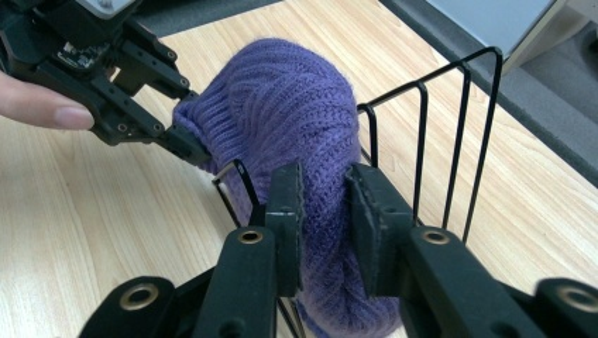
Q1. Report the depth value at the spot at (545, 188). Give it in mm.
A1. 334

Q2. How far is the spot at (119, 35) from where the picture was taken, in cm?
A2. 19.0

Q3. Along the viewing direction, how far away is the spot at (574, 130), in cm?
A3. 115.3

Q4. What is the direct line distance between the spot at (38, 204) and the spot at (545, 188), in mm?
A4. 516

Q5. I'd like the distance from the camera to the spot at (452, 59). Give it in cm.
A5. 137.0

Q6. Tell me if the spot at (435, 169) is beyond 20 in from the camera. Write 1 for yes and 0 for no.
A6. 0

